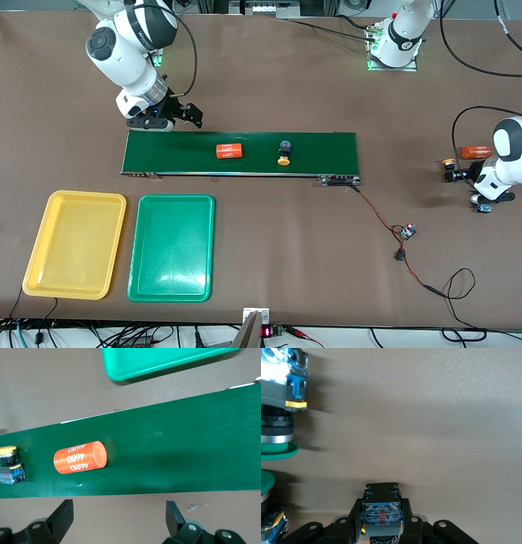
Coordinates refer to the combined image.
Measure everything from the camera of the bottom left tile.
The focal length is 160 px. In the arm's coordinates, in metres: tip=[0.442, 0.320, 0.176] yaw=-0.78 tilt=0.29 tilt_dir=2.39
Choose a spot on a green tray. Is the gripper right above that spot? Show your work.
Green tray: pixel (163, 362)
Where the gripper would land: (143, 473)
Error right in the picture ≈ 0.029 m
Error up in the picture ≈ 0.197 m
Picture right, in the arm's axes = (cos(yaw), sin(yaw)) = (cos(-0.78), sin(-0.78)) = (0.711, -0.703)
Picture up, in the arm's axes = (-sin(yaw), cos(yaw)) = (0.703, 0.711)
Move = error right × picture right + error up × picture up = 0.029 × (0.711, -0.703) + 0.197 × (0.703, 0.711) = (0.159, 0.120) m
Target = tip + move = (0.442, 0.320) + (0.159, 0.120) = (0.601, 0.440) m
Length of the move = √(0.159² + 0.120²) = 0.199 m
Lined up (within 0.02 m)? 0.199 ≥ 0.02, so no
